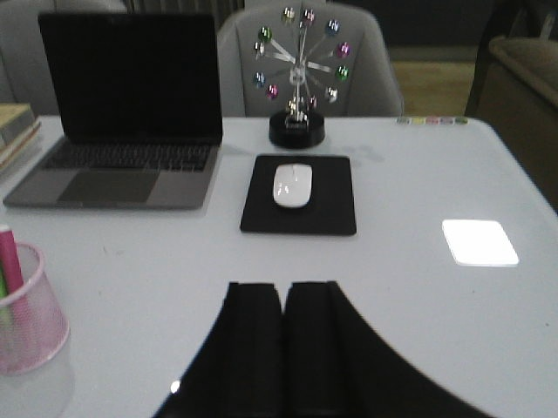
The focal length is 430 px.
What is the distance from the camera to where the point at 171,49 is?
0.731m

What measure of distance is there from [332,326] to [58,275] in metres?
0.529

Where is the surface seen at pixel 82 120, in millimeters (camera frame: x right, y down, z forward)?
(-358, -145, 799)

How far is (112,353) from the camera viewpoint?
44.9 cm

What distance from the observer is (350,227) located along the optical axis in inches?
23.50

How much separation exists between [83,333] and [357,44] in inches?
30.58

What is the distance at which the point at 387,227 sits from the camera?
1.964 ft

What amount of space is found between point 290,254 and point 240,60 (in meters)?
0.609

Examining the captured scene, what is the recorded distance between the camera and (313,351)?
89 millimetres

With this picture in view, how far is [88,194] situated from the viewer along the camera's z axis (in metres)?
0.663

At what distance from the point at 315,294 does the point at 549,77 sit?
141.7cm

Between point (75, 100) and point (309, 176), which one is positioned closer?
point (309, 176)

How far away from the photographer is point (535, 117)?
4.145 feet

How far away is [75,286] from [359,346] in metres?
0.517

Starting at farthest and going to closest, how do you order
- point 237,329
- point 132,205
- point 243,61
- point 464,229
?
point 243,61 > point 132,205 > point 464,229 > point 237,329

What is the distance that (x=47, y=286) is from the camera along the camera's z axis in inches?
16.90

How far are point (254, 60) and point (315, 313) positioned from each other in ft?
3.183

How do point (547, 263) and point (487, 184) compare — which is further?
point (487, 184)

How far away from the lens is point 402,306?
1.601 feet

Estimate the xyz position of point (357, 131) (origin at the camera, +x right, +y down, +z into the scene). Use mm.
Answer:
(156, -128, 819)

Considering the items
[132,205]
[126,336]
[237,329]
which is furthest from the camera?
[132,205]

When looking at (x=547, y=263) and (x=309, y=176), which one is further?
(x=309, y=176)

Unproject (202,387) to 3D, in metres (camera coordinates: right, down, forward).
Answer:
(-0.013, 0.033, 0.076)
